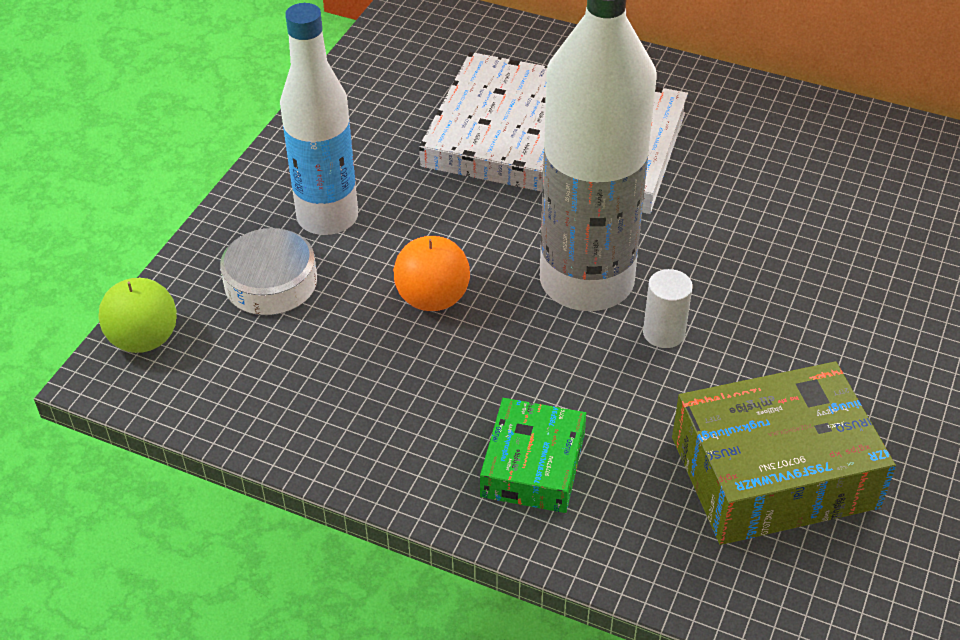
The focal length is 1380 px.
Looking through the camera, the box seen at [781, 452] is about 1.06 m away.
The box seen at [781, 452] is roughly 0.15 m across.
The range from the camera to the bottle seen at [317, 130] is 1.22 m.
